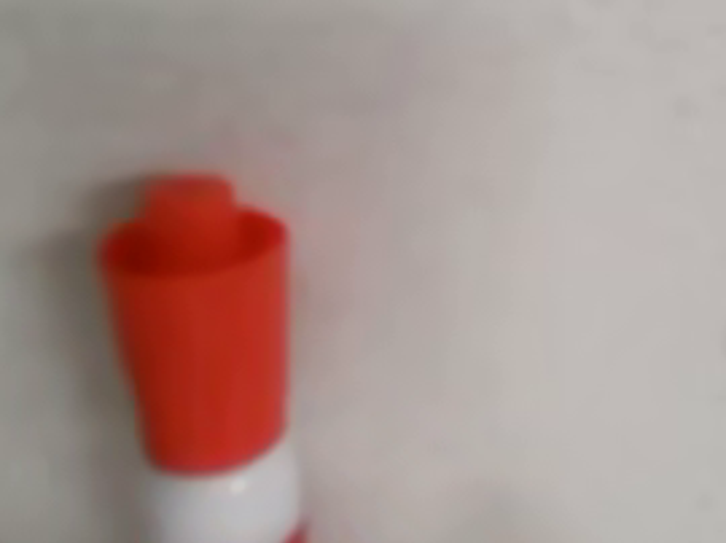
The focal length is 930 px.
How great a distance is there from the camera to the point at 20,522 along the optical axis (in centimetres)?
13.4

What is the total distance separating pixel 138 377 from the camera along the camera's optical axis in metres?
0.107

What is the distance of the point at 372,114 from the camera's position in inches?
4.41

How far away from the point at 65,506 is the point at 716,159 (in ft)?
0.315

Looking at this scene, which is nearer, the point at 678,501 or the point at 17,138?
the point at 17,138

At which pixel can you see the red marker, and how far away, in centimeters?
(221, 514), 11.1 centimeters

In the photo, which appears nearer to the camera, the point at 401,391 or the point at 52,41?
the point at 52,41

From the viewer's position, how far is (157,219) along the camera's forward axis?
4.08 inches

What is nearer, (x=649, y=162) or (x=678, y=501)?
(x=649, y=162)

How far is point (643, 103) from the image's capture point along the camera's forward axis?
0.112 m

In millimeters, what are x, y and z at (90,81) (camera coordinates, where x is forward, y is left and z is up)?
(110, 31, 22)

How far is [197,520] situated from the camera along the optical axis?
0.365 feet

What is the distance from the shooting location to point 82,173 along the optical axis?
115 millimetres

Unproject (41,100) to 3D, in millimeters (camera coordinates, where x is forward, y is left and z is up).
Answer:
(111, 36, 19)

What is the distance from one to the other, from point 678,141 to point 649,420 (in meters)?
0.042

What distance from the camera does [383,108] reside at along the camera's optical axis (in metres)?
0.112

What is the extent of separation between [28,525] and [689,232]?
0.095m

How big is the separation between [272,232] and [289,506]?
34 millimetres
